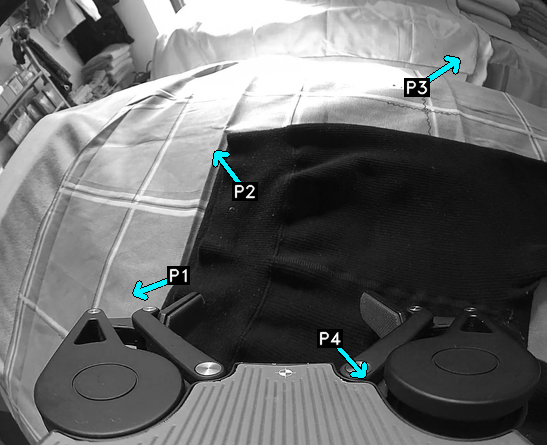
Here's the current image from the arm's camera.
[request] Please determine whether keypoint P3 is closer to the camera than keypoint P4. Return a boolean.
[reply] False
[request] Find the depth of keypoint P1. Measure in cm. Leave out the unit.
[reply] 20.2
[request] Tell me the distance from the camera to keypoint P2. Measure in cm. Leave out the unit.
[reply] 25.3
